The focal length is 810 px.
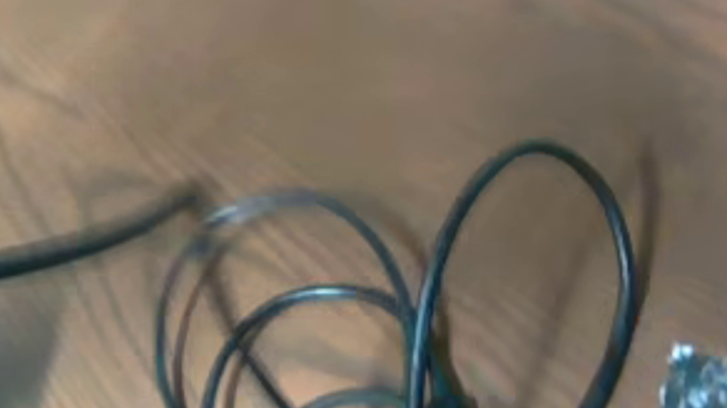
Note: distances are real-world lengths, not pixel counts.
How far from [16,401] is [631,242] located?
32.7 centimetres

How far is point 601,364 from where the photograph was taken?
31.5cm

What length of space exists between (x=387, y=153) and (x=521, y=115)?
0.067m

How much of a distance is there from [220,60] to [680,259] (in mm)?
306

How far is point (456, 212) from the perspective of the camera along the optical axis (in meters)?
0.375

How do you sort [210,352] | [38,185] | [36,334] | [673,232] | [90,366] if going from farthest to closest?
1. [38,185]
2. [36,334]
3. [90,366]
4. [210,352]
5. [673,232]

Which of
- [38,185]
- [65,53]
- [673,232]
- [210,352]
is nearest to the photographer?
[673,232]

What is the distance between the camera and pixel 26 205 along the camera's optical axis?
52.9 cm

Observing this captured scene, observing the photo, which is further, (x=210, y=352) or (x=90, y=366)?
(x=90, y=366)

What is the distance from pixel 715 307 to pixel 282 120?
0.240 metres

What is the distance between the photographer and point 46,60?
2.042 feet

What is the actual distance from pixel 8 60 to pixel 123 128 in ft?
0.677

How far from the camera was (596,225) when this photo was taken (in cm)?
34.6

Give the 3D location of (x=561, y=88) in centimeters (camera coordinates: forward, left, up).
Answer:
(38.9, -8.9, 5.4)

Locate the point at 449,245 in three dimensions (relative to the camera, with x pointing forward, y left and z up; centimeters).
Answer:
(36.6, -3.6, -1.7)

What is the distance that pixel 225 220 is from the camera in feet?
1.437

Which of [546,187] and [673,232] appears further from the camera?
[546,187]

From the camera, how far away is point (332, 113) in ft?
1.463

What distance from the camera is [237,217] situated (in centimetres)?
43.4

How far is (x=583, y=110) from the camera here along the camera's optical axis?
1.238ft

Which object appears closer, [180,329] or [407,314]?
[407,314]

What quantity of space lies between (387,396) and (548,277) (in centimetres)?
8.2

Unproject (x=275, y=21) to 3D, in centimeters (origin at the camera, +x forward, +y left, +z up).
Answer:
(51.2, 5.8, 11.8)
